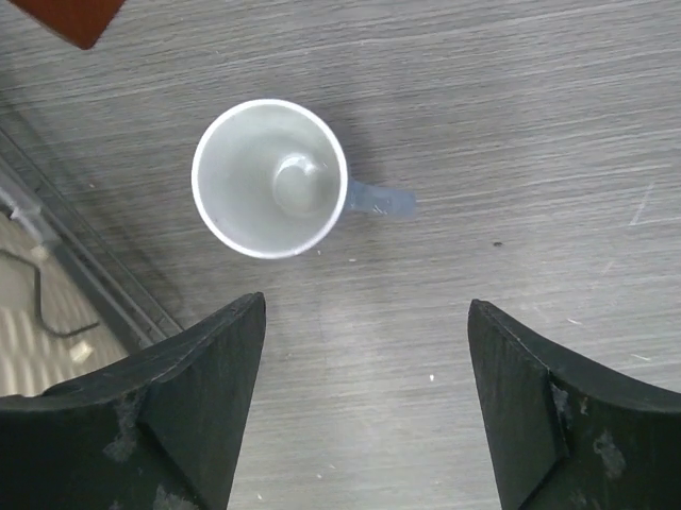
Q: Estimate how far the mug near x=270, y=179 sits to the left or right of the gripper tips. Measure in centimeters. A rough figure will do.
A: 6 to the left
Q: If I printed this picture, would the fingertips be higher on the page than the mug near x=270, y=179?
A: no
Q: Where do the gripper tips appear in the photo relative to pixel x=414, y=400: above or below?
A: above
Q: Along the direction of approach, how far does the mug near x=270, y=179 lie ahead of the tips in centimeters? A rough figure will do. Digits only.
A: 13
